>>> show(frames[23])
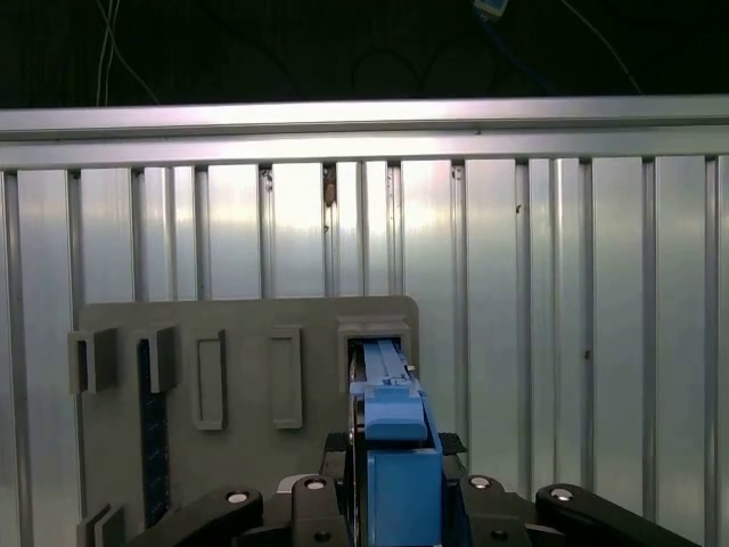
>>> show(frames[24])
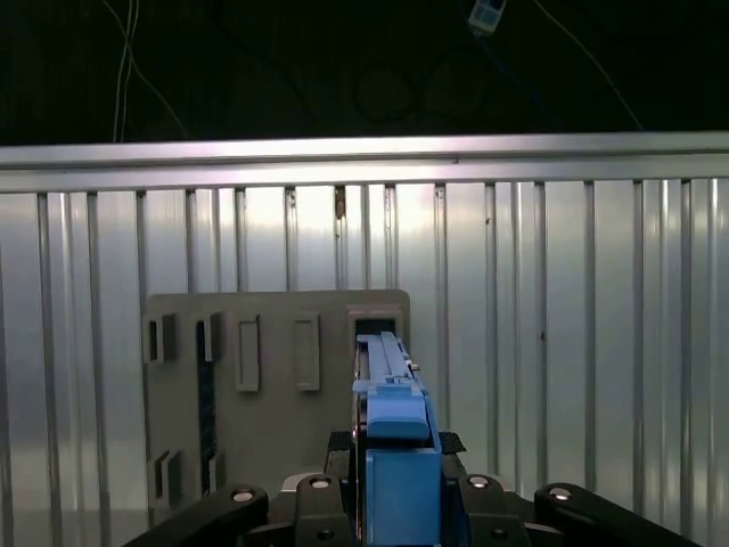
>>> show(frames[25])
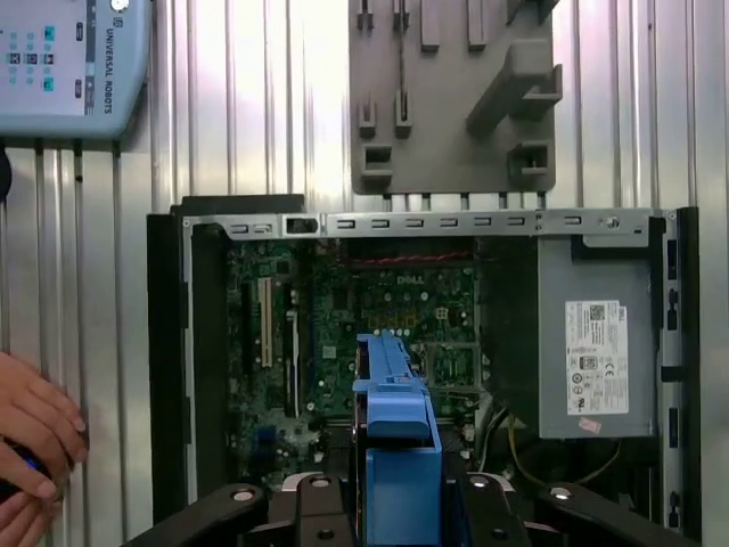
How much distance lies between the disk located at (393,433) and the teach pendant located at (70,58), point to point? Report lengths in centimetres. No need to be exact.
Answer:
49 centimeters.
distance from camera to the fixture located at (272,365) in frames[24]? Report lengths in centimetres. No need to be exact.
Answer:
36 centimeters.
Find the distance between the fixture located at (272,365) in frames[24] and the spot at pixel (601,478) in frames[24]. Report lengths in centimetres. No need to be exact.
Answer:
28 centimeters.
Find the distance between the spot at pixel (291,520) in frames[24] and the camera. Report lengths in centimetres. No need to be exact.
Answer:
11 centimeters.
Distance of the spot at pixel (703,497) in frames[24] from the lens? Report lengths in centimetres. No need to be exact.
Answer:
37 centimeters.
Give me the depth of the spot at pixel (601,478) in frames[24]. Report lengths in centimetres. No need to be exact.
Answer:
37 centimeters.
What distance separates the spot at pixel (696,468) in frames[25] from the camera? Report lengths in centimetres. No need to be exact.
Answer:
29 centimeters.
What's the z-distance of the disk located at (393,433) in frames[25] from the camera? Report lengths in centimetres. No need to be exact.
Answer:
13 centimeters.
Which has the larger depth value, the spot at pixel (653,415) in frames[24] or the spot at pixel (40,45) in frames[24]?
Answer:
The spot at pixel (40,45) in frames[24].
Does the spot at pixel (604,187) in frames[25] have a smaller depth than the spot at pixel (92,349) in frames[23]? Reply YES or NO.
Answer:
NO.
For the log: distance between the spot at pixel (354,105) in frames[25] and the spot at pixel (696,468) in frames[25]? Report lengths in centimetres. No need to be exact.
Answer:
41 centimeters.
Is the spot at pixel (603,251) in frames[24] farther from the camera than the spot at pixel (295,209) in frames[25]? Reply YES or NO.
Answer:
YES.
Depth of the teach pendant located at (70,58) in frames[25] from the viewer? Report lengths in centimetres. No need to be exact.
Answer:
43 centimeters.
